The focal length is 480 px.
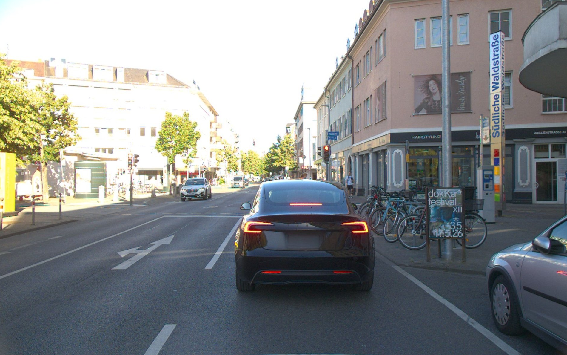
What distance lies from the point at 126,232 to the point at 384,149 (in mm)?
19672

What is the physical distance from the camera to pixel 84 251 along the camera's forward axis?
1033 cm

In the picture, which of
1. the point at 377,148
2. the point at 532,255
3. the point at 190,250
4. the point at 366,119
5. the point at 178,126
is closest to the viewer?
the point at 532,255

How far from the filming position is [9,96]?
67.9 ft

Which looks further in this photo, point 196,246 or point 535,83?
point 535,83

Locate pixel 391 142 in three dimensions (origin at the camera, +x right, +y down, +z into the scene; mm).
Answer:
(6095, -1878, 27188)

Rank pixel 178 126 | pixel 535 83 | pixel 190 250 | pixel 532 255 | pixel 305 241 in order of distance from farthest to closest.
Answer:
1. pixel 178 126
2. pixel 535 83
3. pixel 190 250
4. pixel 305 241
5. pixel 532 255

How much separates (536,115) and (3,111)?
25.1 m

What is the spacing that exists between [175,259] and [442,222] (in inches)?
194

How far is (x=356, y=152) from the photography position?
3757 cm

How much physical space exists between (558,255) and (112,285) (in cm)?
560

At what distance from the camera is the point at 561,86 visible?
41.9 feet

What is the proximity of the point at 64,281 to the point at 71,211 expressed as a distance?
727 inches

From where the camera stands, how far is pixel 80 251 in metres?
10.3

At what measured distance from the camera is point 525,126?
25026mm

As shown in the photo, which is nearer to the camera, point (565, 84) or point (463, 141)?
point (565, 84)

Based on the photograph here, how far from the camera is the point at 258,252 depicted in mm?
5695

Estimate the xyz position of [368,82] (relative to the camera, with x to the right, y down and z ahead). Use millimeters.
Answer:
(5935, -6293, 33635)

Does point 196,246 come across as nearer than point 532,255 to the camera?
No

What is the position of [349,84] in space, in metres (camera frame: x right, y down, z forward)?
(5.80, -7.74, 42.10)

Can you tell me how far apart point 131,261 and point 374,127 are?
987 inches

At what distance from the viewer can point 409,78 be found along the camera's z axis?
88.7 ft

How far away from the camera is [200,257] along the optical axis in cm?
925
